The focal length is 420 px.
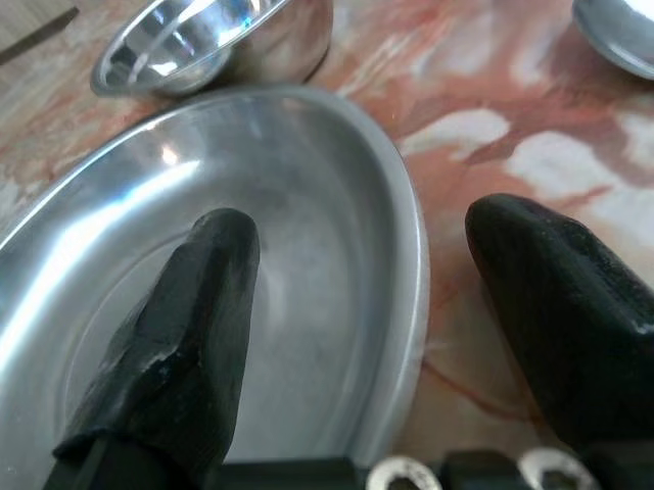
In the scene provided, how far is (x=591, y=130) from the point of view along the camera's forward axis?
118mm

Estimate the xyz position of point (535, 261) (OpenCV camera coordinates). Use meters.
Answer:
(0.037, 0.004, 0.072)

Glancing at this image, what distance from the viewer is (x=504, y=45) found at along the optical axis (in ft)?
0.513

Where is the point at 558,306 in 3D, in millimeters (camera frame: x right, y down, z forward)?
(38, 11, 66)

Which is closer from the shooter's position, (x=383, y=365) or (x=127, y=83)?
(x=383, y=365)

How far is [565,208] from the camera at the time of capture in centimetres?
10.6

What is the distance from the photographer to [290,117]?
0.152 meters

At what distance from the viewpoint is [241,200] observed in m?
0.166

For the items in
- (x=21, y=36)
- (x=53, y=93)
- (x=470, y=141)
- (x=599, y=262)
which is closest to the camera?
(x=599, y=262)

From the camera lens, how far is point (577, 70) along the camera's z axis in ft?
0.437

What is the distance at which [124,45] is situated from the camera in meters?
0.232

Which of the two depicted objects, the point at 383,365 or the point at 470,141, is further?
the point at 470,141

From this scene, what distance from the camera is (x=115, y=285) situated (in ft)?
0.573

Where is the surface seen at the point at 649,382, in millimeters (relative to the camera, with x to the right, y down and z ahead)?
(44, 19, 56)

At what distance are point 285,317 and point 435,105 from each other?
95mm

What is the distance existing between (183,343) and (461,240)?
0.080 m

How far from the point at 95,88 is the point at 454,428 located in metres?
0.224

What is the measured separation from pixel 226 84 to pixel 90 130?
0.643 feet

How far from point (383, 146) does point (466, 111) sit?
4.8 cm

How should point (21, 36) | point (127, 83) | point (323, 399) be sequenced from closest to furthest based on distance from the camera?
point (323, 399), point (127, 83), point (21, 36)

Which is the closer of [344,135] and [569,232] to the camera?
[569,232]

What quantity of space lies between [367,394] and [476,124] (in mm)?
100

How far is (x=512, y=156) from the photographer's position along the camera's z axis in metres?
0.123
